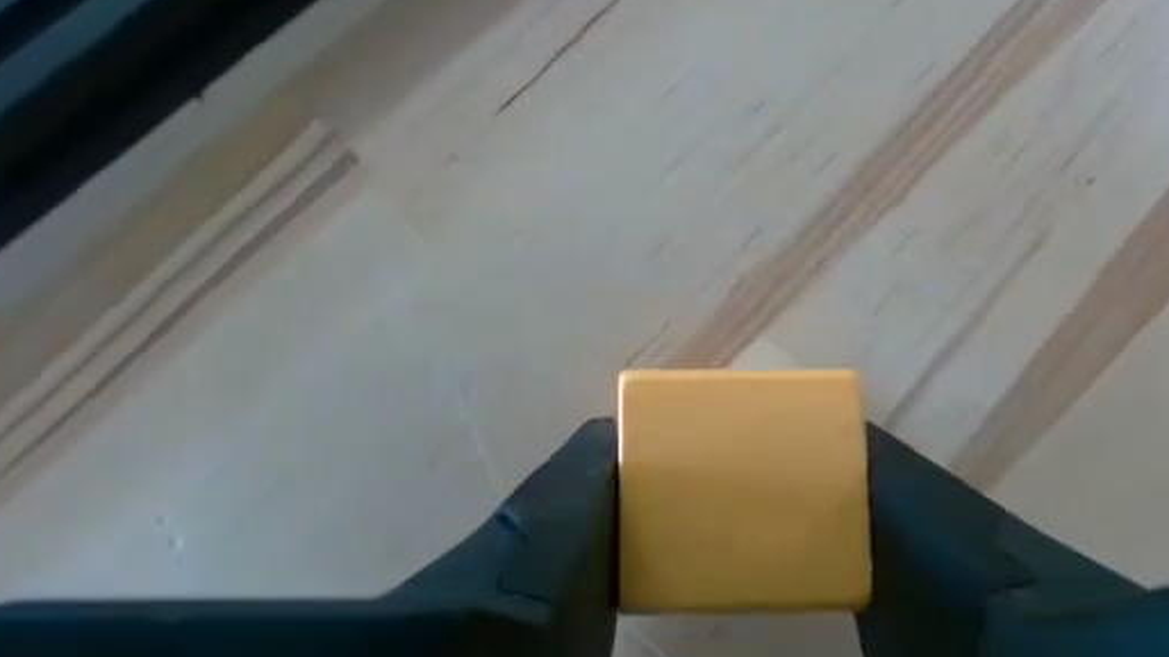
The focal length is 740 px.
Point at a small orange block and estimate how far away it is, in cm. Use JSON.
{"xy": [742, 439], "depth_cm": 8.8}
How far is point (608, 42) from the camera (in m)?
0.126
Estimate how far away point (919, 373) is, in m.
0.117
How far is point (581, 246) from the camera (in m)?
0.120
